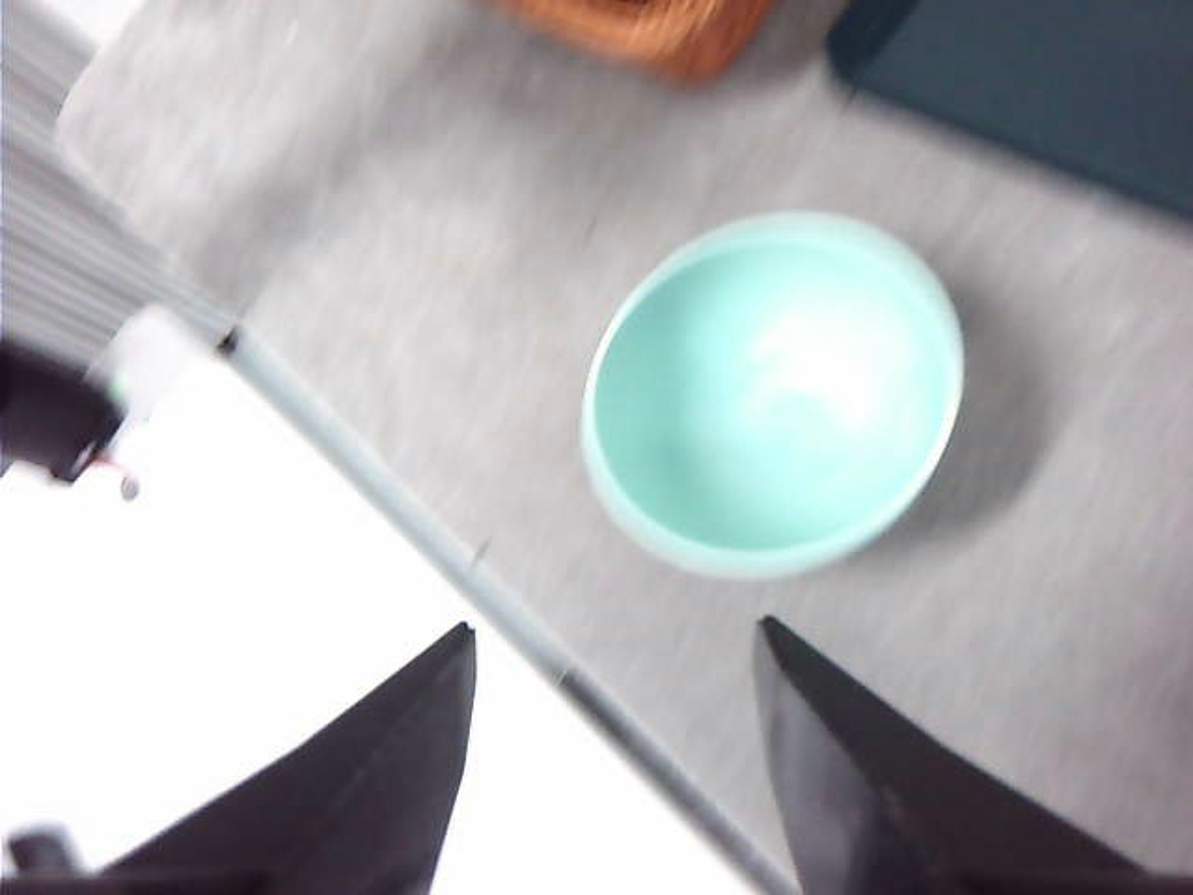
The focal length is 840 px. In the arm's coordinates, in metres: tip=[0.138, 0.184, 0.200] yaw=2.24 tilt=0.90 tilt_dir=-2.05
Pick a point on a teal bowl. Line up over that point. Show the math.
Teal bowl: at (772, 396)
Spot straight below the gripper: (863, 747)
Error right in the picture ~ -0.018 m
Error up in the picture ~ 0.127 m
Picture right, in the arm's axes = (cos(yaw), sin(yaw)) = (cos(2.24), sin(2.24)) = (-0.620, 0.784)
Picture up, in the arm's axes = (-sin(yaw), cos(yaw)) = (-0.784, -0.620)
Move = error right * picture right + error up * picture up = -0.018 * (-0.620, 0.784) + 0.127 * (-0.784, -0.620) = (-0.088, -0.093) m
Goal = tip + move = (0.138, 0.184) + (-0.088, -0.093) = (0.050, 0.091) m
Length of the move = sqrt((-0.088)**2 + (-0.093)**2) = 0.128 m
Lined up already (within 0.02 m)? 0.128 >= 0.02, so no
